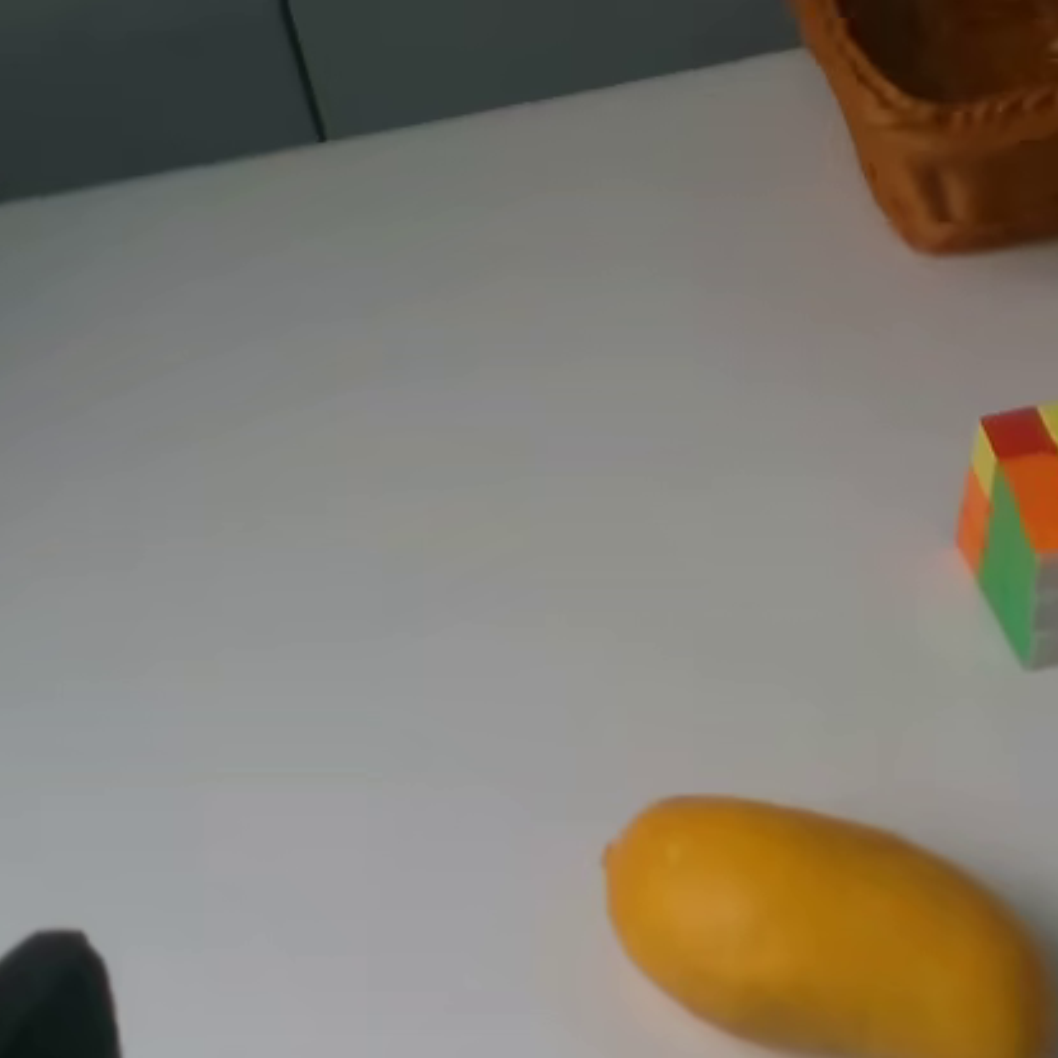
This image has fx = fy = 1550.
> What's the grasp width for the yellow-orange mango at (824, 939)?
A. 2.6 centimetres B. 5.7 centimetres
B
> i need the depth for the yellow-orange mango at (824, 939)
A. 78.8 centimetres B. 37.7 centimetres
B
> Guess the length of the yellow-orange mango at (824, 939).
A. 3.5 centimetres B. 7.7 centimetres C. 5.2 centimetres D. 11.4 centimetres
D
